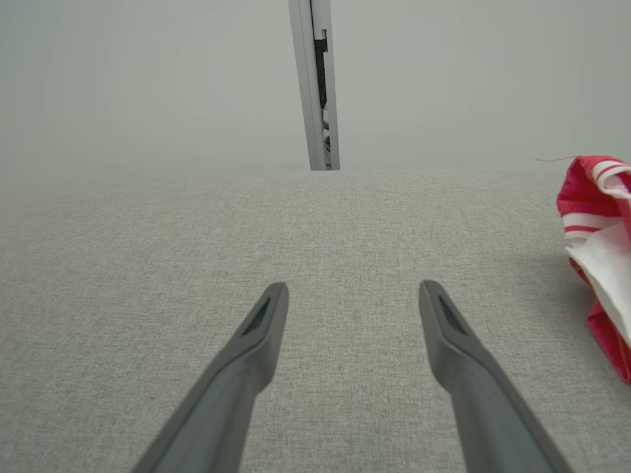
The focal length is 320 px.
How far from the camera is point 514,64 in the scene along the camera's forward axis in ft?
1.875

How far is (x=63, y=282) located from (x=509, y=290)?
335 millimetres

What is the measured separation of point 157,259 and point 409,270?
202 mm

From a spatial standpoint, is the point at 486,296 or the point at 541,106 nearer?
the point at 486,296

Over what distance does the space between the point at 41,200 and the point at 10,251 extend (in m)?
0.118

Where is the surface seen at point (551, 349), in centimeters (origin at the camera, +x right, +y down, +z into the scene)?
(13.7, 6.6, 16.9)

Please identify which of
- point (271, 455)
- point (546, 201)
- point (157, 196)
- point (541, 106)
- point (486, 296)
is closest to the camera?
point (271, 455)

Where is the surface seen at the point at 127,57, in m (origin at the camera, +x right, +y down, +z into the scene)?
(-0.351, -0.336, 0.661)

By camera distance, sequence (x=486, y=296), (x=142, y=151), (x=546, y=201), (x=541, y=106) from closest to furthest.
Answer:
(x=486, y=296) → (x=546, y=201) → (x=541, y=106) → (x=142, y=151)

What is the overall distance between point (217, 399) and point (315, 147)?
2.237 feet

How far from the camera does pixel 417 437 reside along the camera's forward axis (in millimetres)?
141

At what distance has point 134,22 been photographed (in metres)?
0.629

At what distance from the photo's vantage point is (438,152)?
675 mm

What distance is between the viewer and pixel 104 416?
0.169 meters

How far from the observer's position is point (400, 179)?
38.4 centimetres

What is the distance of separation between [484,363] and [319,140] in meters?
0.674

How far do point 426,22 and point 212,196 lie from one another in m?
0.489

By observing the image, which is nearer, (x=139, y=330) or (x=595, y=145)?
(x=139, y=330)

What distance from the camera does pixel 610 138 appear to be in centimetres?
59.6

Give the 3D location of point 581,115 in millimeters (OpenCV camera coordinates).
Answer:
(516, -239, 588)

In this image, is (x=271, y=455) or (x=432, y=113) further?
(x=432, y=113)

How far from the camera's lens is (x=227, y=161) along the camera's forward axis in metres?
0.744

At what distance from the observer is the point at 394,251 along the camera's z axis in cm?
25.3
